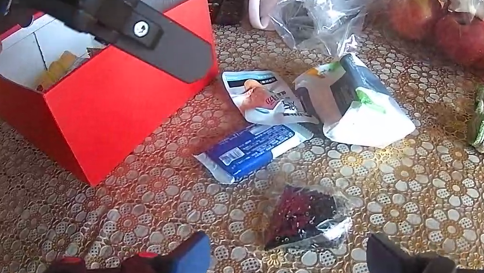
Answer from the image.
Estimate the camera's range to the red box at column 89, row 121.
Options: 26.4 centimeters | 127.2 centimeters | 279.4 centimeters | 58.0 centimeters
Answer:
26.4 centimeters
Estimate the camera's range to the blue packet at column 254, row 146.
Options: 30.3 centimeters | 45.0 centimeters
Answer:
30.3 centimeters
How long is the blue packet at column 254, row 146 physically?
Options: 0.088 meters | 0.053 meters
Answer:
0.088 meters
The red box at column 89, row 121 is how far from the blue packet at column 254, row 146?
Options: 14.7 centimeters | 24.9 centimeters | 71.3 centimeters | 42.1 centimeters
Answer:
14.7 centimeters
